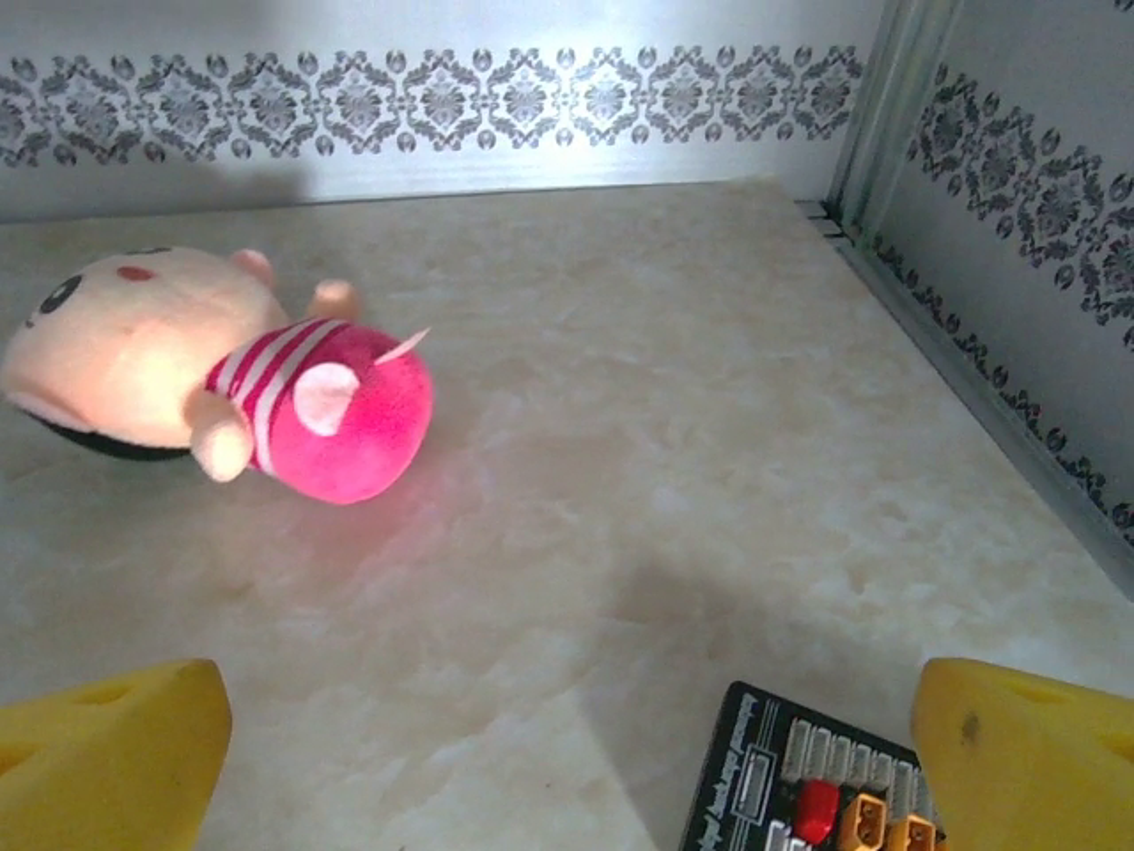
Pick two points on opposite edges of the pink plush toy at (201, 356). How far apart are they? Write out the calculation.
Real span: about 17.2 cm
Endpoints: (25, 317), (431, 409)
Apparent span = sqrt((431 - 25)^2 + (409 - 317)^2) = 416 px
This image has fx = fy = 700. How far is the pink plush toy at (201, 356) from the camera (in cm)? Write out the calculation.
Distance = focal length * real span / apparent span = 700 * 17.2 / 416 = 28.9 cm
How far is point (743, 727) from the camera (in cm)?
24.1
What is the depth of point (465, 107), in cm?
50.8
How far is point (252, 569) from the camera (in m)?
0.30
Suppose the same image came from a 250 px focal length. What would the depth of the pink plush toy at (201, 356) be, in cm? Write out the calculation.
Distance = focal length * real span / apparent span = 250 * 17.2 / 416 = 10.3 cm
